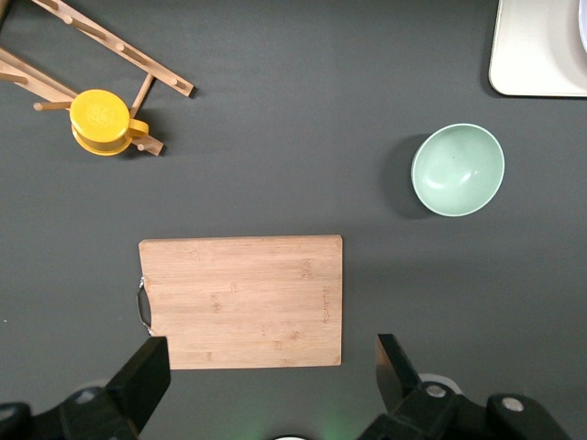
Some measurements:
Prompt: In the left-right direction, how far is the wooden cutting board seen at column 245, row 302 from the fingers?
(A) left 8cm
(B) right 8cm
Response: A

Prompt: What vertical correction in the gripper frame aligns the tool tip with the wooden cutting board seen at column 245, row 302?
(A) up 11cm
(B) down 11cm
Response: B

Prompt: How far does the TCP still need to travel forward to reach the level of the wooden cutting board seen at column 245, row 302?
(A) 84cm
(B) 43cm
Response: B

